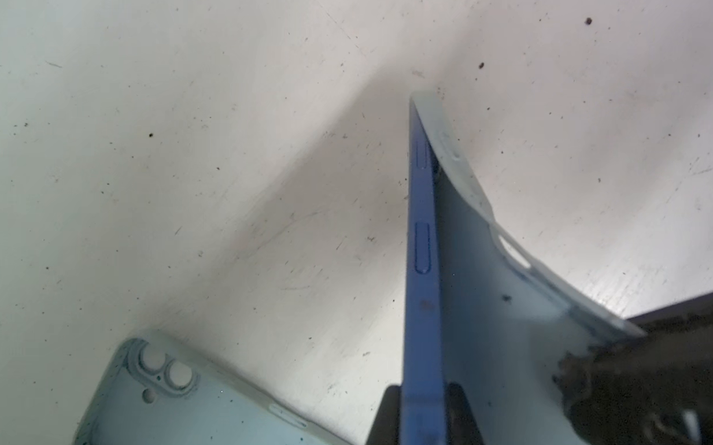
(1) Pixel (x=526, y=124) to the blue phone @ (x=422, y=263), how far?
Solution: 150 mm
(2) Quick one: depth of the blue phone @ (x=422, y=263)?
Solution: 90 mm
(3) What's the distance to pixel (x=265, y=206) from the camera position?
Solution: 234 mm
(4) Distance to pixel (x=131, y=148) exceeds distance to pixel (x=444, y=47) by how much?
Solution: 41 mm
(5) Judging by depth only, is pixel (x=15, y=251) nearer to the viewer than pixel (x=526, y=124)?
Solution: nope
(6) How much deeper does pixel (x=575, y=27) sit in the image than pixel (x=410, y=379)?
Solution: 122 mm
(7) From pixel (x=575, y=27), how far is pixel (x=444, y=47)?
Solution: 76 mm
